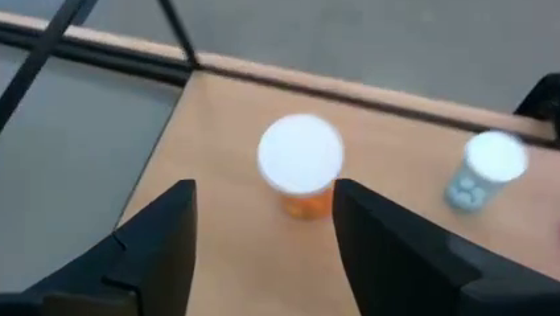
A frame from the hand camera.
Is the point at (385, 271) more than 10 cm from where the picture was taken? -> no
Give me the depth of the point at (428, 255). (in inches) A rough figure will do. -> I'd estimate 3 in.
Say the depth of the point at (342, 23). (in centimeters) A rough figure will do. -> Estimated at 144 cm.
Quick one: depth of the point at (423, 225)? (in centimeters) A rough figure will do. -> 8 cm, roughly.
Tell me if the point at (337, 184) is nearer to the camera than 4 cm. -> no
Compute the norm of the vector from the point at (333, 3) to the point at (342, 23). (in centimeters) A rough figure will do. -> Estimated: 10 cm.
